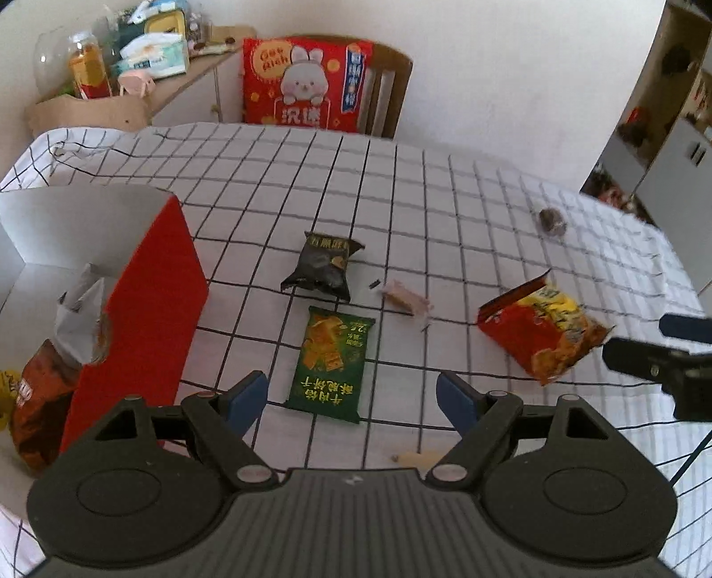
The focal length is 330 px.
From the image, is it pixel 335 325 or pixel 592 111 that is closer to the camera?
pixel 335 325

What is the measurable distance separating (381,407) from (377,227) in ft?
0.593

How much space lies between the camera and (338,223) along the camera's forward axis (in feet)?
1.087

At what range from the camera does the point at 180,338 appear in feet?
0.720

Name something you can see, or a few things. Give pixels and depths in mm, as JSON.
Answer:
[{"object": "small pink wrapped sweet", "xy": [406, 298], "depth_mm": 268}, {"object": "red box", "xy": [146, 303], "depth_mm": 169}, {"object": "black packet", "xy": [322, 269], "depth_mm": 261}, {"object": "wooden chair", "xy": [401, 78], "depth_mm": 781}, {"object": "small dark sweet", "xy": [551, 221], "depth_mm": 351}, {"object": "cluttered side cabinet", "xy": [134, 75], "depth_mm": 403}]

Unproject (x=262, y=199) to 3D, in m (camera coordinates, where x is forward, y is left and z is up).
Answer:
(0.341, 0.097, 0.105)

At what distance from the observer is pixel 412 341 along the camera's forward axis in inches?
10.39

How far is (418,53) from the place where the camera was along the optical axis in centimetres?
78.5

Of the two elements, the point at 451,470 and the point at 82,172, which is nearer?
the point at 451,470

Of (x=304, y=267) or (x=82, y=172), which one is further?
(x=82, y=172)

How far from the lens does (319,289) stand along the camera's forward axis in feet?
0.856

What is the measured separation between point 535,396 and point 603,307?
0.170 meters

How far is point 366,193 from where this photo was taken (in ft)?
1.190

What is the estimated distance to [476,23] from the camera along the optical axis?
0.672m

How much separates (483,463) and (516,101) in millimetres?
1164

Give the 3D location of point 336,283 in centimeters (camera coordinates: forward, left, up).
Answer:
(25.9, 1.3, 1.0)

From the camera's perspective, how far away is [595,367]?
264mm

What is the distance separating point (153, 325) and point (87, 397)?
0.234ft
